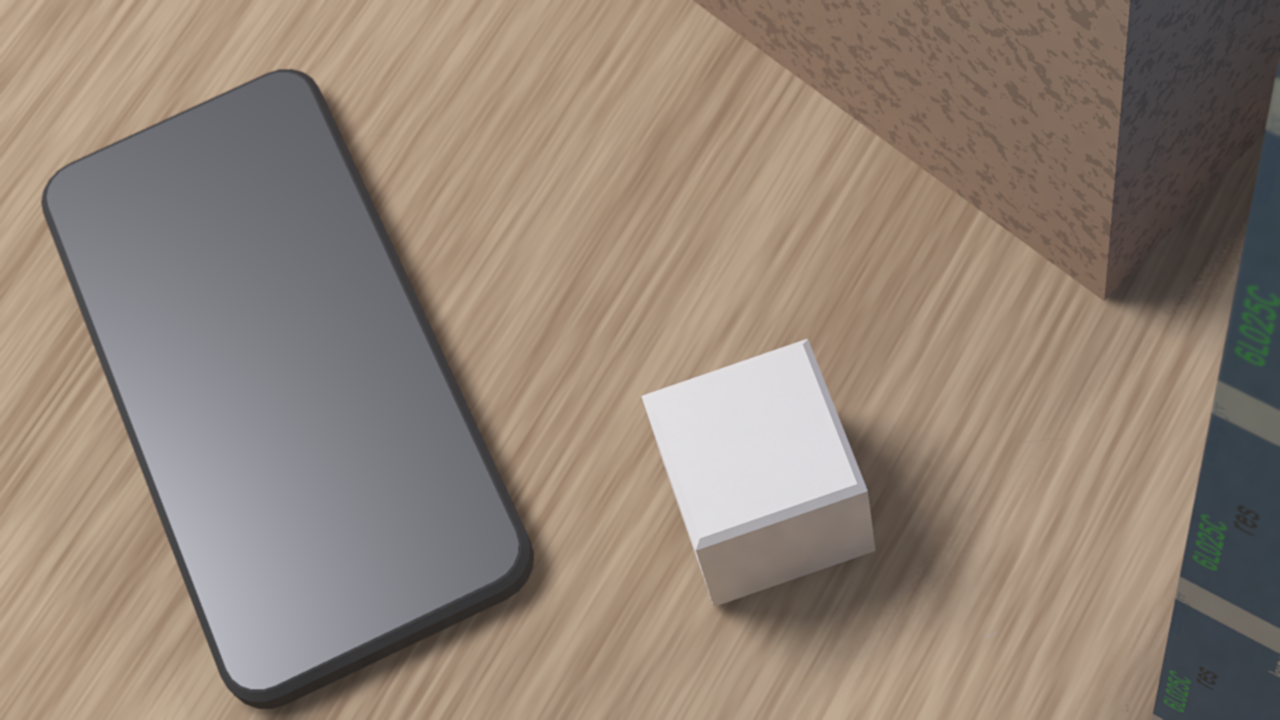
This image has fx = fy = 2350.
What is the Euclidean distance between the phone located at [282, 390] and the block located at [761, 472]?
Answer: ~0.113 m
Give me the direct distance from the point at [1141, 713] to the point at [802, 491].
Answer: ~0.079 m
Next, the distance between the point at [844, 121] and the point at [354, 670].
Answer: ~0.160 m
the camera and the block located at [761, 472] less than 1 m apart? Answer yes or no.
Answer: Yes
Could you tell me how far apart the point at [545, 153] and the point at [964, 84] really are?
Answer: ~0.105 m
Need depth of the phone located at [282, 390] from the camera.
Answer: ~0.498 m
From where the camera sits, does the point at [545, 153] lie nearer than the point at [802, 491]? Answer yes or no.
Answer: No
